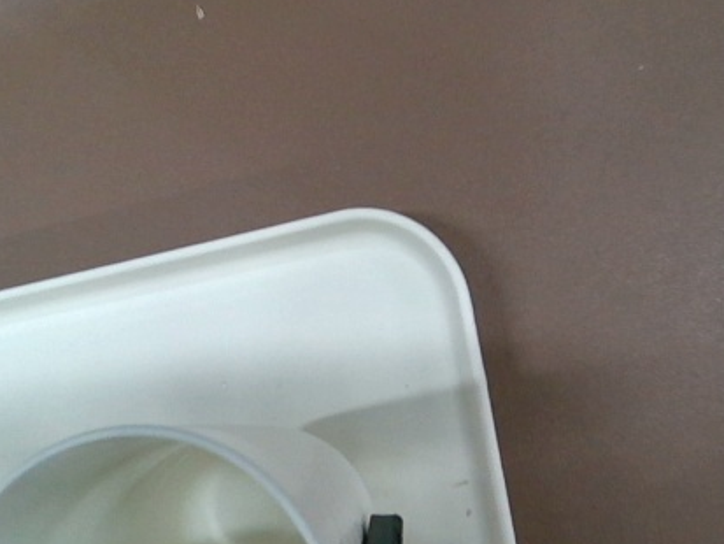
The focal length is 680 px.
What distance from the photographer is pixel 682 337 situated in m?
0.187

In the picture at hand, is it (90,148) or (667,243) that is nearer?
(667,243)

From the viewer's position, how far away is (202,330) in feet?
0.737

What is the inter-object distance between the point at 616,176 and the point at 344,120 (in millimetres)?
86

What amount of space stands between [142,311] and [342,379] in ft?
0.240

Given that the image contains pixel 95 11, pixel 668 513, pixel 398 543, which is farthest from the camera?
pixel 95 11

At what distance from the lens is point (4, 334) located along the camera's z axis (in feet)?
0.807

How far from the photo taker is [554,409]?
0.195 metres

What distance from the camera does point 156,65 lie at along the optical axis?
0.242m

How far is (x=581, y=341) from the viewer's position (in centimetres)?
19.5

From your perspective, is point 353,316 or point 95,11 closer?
point 353,316

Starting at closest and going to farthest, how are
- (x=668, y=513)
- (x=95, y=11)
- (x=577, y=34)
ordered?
(x=668, y=513), (x=577, y=34), (x=95, y=11)

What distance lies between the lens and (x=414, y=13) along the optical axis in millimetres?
218

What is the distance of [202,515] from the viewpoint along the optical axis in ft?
0.687

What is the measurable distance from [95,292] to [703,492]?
0.202 metres

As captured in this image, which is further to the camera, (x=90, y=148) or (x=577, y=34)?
(x=90, y=148)

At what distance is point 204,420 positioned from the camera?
0.222 meters

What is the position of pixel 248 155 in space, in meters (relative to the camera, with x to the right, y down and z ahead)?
(-0.037, -0.038, 0.229)

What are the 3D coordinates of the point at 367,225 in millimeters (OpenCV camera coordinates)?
(2, -14, 208)

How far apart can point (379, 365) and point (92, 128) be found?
13.3cm

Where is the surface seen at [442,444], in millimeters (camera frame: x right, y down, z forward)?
(24, 52, 200)

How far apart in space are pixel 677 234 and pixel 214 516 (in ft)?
0.534

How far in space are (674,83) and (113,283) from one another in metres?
0.189
